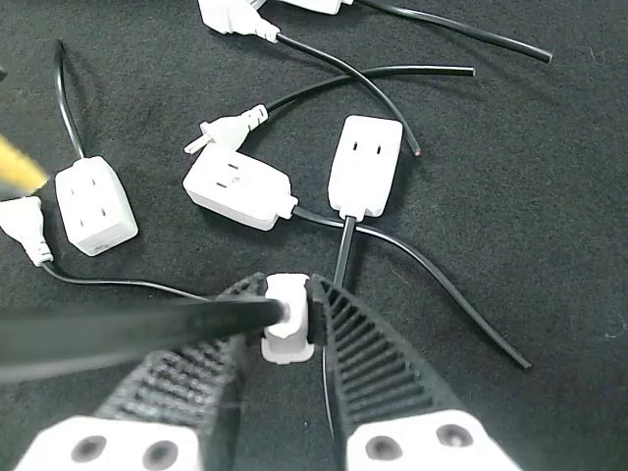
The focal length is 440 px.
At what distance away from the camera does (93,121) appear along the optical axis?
27.4cm

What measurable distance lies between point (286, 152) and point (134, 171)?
8.7 cm

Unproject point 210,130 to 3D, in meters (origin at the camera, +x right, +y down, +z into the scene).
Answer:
(-0.052, -0.052, 0.237)

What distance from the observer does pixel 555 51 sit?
0.828 feet

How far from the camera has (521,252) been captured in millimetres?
207

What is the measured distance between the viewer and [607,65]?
24.4 centimetres

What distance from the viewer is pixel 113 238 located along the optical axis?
0.227m

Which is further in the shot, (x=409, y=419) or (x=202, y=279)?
(x=202, y=279)

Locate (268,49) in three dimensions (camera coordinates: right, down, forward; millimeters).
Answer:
(-25, -113, 282)

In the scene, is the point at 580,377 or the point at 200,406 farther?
the point at 580,377

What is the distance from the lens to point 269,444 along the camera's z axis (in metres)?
0.187

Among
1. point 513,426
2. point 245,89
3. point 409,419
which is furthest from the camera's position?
point 245,89

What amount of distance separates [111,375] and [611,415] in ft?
0.698

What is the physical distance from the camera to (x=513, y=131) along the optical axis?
23.4 cm

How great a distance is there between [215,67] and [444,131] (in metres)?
0.147

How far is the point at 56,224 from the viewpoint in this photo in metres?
0.246

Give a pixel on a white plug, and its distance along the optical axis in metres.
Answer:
(289, 324), 0.122 metres

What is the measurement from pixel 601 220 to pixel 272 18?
225 mm
